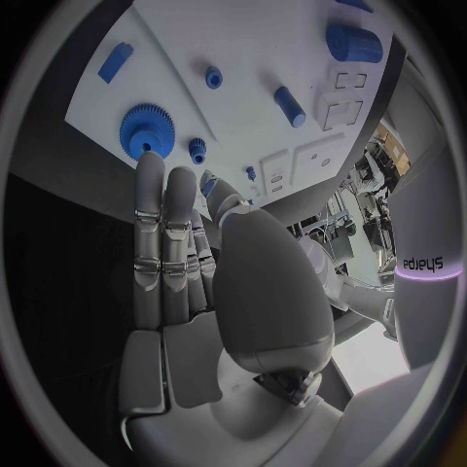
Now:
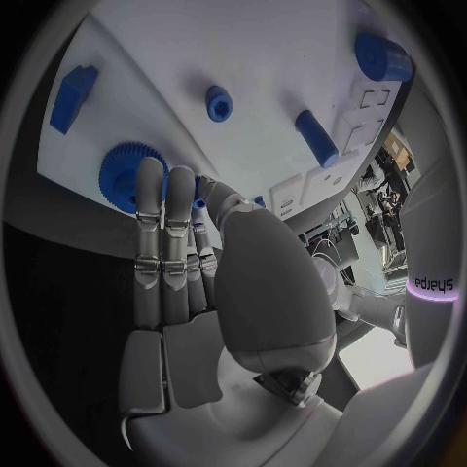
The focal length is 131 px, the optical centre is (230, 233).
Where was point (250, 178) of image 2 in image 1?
[241, 146]
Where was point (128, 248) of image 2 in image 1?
[131, 210]
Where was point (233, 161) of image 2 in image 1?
[225, 126]
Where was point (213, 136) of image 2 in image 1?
[210, 103]
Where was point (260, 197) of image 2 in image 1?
[251, 168]
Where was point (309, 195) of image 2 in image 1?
[298, 172]
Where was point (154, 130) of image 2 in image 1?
[167, 96]
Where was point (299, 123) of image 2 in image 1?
[276, 96]
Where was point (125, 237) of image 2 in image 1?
[130, 197]
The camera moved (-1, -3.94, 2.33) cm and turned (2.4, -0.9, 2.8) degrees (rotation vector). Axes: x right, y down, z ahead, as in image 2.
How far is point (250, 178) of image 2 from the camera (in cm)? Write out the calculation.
In image 1: (241, 146)
Lens distortion: too large to triangulate
Estimated depth ≈ 14.9 cm
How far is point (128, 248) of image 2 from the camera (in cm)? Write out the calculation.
In image 1: (131, 210)
Lens distortion: too large to triangulate
Estimated depth ≈ 19.3 cm
